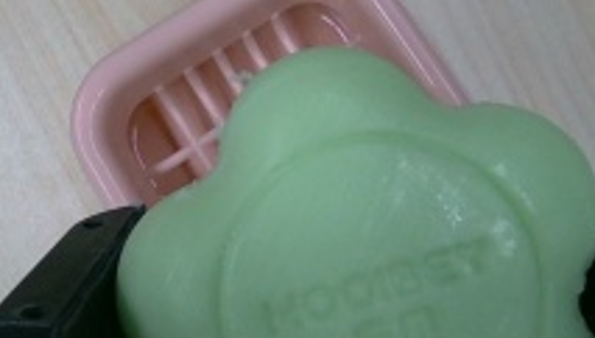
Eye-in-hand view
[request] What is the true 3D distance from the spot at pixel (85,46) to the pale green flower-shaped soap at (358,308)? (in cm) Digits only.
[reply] 13.9
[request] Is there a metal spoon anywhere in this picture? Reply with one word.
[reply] No
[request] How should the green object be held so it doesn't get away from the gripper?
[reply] Grip it gently but firmly from opposite sides, since its smooth surface could be slippery.
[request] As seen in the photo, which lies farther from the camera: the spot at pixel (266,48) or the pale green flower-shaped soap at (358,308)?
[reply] spot at pixel (266,48)
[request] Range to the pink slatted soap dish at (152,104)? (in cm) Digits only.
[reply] 15.4
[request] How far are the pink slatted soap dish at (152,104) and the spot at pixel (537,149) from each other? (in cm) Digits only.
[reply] 10.4
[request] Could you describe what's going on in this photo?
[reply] A pale green, flower-shaped bar of soap with raised lettering fills much of the view, with black gripper parts at either side. Behind it is a pink dish with slats and rounded corners, resting on a light, wood-grained surface.
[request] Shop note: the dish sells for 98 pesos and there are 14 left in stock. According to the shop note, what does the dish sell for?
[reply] 98 pesos
